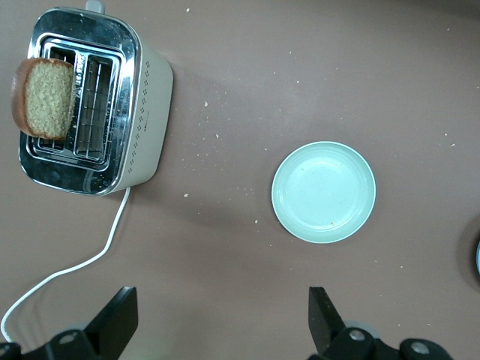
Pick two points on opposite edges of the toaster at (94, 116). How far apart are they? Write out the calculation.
Actual size ≈ 24.2 cm
Edge pixels: (87, 194), (105, 15)
Apparent size = √((105 − 87)² + (194 − 15)²) = 180 px
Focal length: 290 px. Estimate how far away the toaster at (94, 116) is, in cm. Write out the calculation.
Depth = focal length × actual size ÷ apparent size = 290 × 24.2 ÷ 180 = 39.0 cm
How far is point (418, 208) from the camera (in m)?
0.57
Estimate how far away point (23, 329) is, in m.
0.64
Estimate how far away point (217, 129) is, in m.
0.57
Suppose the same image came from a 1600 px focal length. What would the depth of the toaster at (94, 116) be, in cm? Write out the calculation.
Depth = focal length × actual size ÷ apparent size = 1600 × 24.2 ÷ 180 = 215.1 cm
